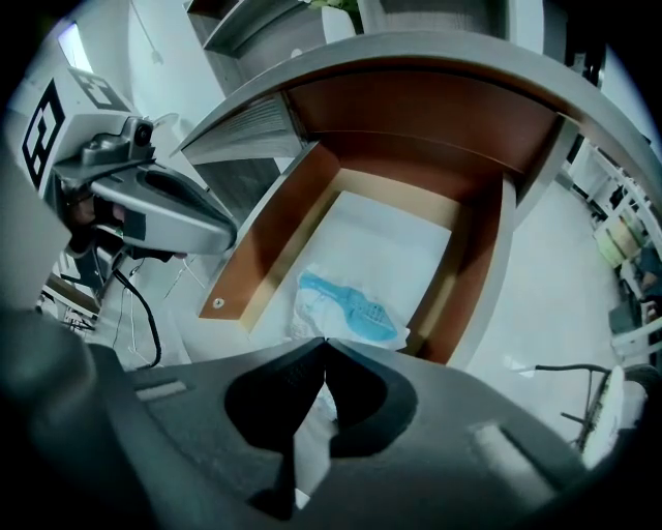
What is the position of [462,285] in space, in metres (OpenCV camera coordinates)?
(0.099, 0.016, 0.094)

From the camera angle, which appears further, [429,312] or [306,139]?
[306,139]

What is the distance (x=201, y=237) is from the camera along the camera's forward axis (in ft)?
0.281

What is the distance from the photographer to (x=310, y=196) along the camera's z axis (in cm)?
17.6

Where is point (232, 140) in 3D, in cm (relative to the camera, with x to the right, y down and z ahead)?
(-15.3, -19.7, 18.7)

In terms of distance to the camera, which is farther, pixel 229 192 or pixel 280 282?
pixel 229 192

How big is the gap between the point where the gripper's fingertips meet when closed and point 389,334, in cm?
5.4

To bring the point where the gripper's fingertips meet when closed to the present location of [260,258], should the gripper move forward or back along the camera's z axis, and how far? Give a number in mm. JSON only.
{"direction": "forward", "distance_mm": 55}

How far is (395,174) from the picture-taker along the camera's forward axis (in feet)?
0.505

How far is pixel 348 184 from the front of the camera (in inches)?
7.10

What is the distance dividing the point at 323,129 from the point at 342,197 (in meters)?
0.073

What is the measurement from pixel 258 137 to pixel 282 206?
11.4 cm

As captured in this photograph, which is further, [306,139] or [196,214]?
[306,139]

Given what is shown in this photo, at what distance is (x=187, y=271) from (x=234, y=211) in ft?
1.318

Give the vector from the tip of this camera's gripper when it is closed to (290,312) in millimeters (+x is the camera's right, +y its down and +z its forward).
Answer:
(-29, -8, 36)

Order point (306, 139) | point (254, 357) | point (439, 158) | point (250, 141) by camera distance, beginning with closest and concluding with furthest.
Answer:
1. point (254, 357)
2. point (439, 158)
3. point (306, 139)
4. point (250, 141)

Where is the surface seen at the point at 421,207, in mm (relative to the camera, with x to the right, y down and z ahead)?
(95, -58, 141)

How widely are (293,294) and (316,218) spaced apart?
0.298ft

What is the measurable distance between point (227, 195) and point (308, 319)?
76.7 centimetres

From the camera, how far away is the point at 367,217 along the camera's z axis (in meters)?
0.146

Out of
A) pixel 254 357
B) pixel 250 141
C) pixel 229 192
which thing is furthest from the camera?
pixel 229 192

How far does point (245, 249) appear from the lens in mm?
141

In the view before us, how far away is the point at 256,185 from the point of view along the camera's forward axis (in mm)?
699

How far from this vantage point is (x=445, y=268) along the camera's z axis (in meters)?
0.118

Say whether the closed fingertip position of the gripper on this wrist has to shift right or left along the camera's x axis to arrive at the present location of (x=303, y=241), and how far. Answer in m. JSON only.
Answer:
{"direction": "left", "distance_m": 0.021}

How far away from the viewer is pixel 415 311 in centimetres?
11.8

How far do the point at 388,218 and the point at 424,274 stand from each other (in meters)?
0.061
